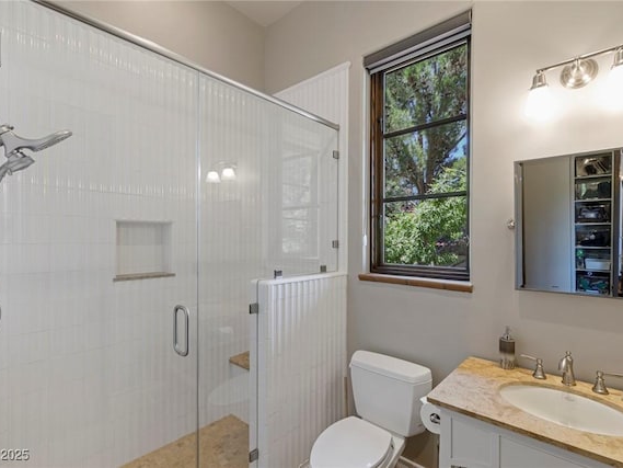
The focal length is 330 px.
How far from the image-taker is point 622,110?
1.25 meters

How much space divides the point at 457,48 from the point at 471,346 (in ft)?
5.27

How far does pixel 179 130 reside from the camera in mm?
1910

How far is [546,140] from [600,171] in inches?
9.6

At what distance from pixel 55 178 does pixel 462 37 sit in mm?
2230

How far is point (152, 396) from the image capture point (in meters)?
1.97

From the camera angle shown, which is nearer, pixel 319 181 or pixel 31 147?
pixel 31 147

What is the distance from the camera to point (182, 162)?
1922 mm

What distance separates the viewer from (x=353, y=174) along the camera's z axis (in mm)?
2147

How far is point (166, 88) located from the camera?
74.6 inches

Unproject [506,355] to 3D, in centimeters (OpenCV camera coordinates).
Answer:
(87, 54, 145)

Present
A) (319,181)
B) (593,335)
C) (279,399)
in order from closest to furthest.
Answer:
(593,335) < (279,399) < (319,181)

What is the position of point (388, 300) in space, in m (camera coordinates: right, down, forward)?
(0.46, 0.40, 1.96)

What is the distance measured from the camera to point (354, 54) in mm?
2153

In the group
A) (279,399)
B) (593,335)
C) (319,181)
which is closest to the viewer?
(593,335)

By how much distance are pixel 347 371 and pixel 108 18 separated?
8.63 ft

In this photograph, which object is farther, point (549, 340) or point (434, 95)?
point (434, 95)

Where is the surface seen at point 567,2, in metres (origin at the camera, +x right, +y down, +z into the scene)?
(1.09, -0.98, 1.38)

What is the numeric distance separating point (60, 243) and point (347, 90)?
188 centimetres

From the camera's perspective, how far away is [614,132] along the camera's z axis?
4.16ft

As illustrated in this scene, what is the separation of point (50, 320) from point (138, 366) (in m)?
0.53

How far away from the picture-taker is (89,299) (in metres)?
1.80
